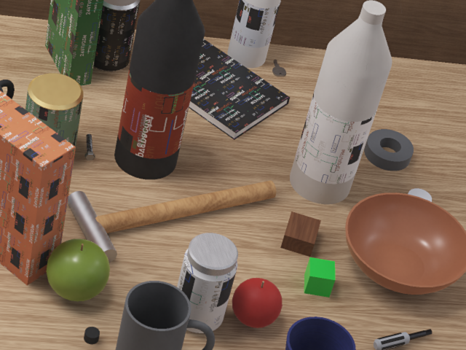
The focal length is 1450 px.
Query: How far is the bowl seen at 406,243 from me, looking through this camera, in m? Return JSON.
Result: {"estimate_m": 1.99}
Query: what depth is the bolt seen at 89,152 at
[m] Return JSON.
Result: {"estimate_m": 1.99}
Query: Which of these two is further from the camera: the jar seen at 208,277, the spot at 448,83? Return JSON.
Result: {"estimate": "spot at 448,83"}
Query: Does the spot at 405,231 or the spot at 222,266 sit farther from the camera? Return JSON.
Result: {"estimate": "spot at 405,231"}
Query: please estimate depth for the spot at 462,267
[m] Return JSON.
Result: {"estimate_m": 1.92}
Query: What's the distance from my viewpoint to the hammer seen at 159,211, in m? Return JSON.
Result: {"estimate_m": 1.92}
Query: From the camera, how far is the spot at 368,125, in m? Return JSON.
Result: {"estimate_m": 1.94}
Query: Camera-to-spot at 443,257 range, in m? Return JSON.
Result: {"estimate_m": 1.97}
